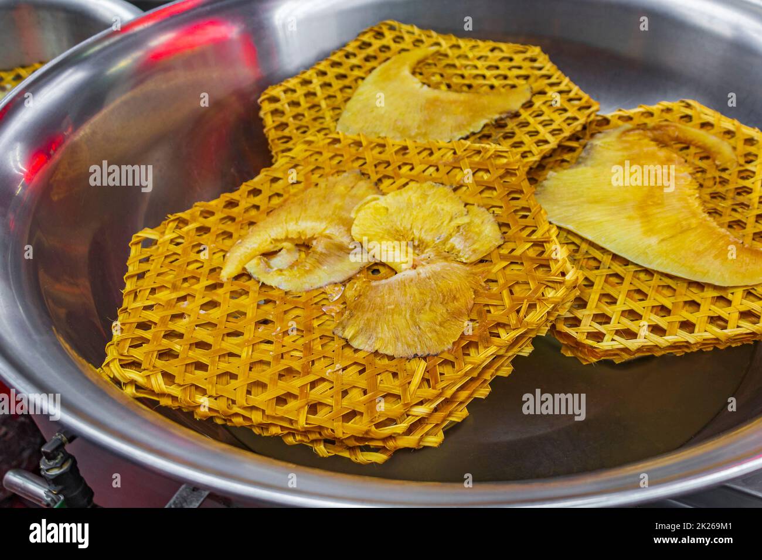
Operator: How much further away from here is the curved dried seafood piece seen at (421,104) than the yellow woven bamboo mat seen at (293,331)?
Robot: The curved dried seafood piece seen at (421,104) is farther by 10.9 centimetres.
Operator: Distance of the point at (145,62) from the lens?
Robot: About 59.5 centimetres from the camera.
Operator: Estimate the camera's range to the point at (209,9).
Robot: I'd estimate 63.1 centimetres.
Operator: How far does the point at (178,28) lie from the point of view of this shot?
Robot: It's 61.4 centimetres away.
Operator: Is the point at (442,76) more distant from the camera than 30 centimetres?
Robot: yes
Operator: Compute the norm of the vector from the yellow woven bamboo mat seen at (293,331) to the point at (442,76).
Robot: It comes to 24.6 centimetres.
